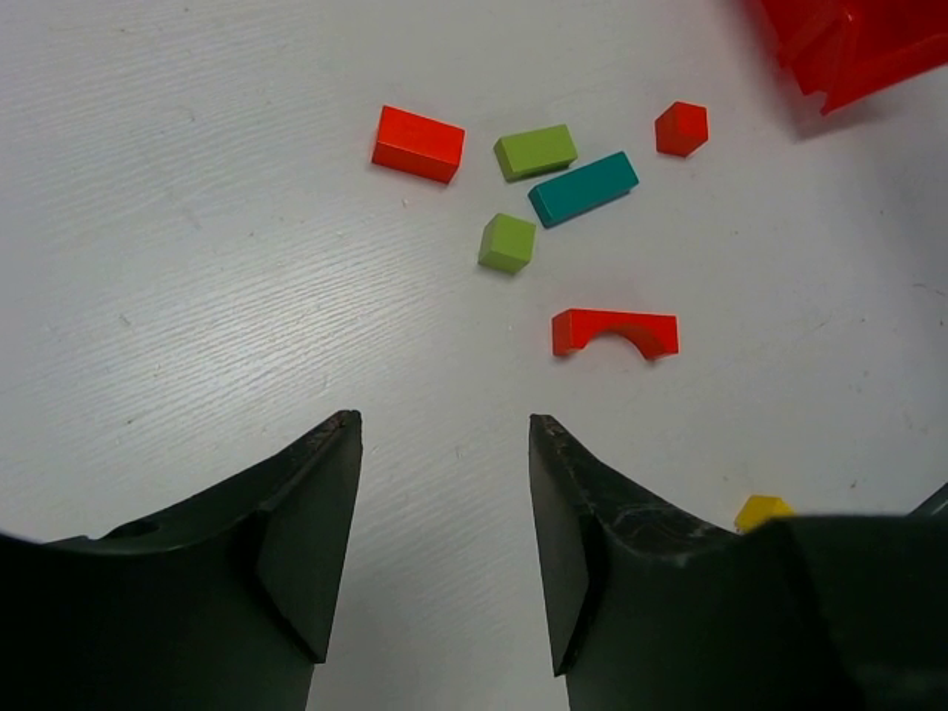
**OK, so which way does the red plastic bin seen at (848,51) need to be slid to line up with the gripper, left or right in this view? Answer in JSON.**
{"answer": "left"}

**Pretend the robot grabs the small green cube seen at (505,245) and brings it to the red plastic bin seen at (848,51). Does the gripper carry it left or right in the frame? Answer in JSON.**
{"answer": "right"}

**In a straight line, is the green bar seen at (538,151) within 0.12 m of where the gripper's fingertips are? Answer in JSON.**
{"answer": false}

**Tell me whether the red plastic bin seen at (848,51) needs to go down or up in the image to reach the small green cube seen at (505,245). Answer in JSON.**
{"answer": "down"}

